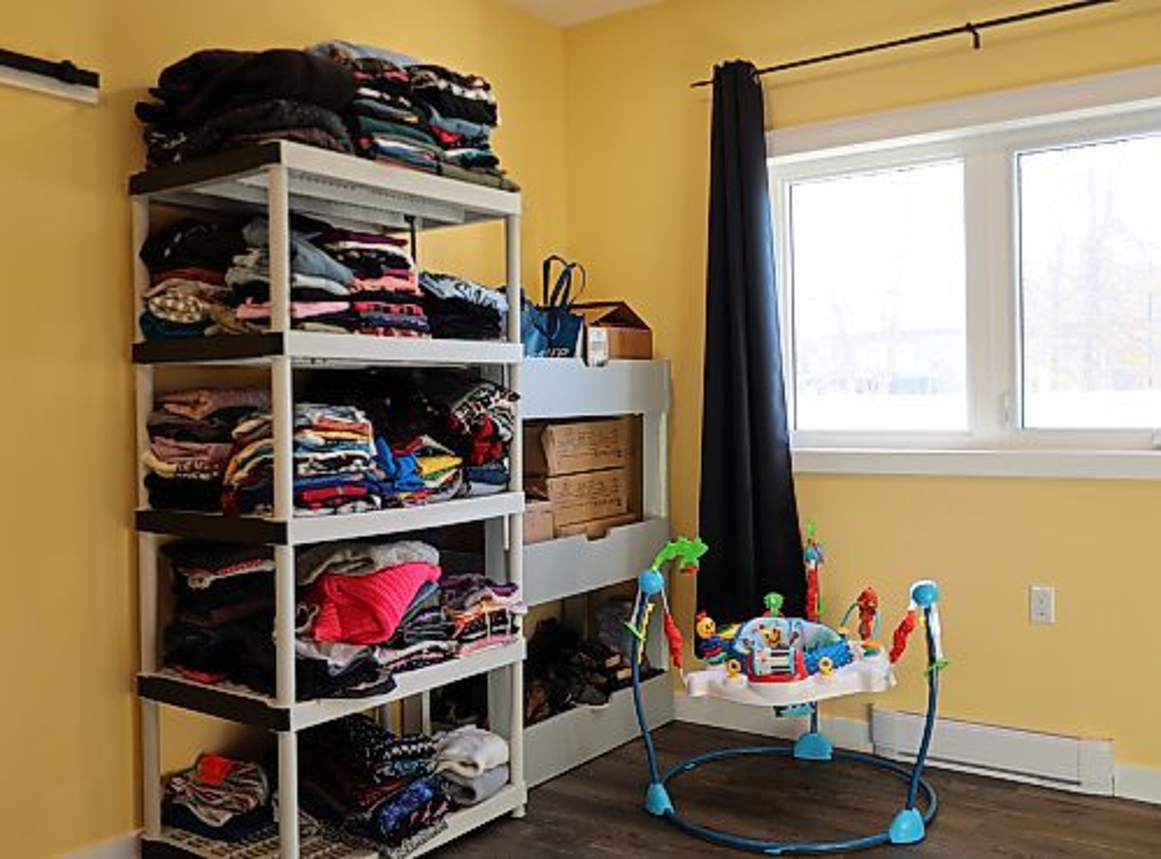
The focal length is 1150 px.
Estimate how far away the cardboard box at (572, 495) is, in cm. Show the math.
Edge pixels: (528, 497), (631, 484)
Physical span ~ 31.8 cm
Apparent span = sqrt((631 - 528)**2 + (497 - 484)**2) = 104 px
Distance = focal length * physical span / apparent span = 1150 * 31.8 / 104 = 351.6 cm
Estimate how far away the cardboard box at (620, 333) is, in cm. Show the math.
Edge pixels: (571, 306), (653, 357)
Physical span ~ 30.8 cm
Apparent span = sqrt((653 - 571)**2 + (357 - 306)**2) = 97 px
Distance = focal length * physical span / apparent span = 1150 * 30.8 / 97 = 365.2 cm
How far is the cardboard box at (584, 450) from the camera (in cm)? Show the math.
Edge pixels: (523, 450), (632, 445)
Physical span ~ 33.0 cm
Apparent span = sqrt((632 - 523)**2 + (450 - 445)**2) = 109 px
Distance = focal length * physical span / apparent span = 1150 * 33.0 / 109 = 348.2 cm
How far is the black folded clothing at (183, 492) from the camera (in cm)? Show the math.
Edge pixels: (145, 487), (222, 494)
Physical span ~ 17.1 cm
Apparent span = sqrt((222 - 145)**2 + (494 - 487)**2) = 77 px
Distance = focal length * physical span / apparent span = 1150 * 17.1 / 77 = 255.4 cm
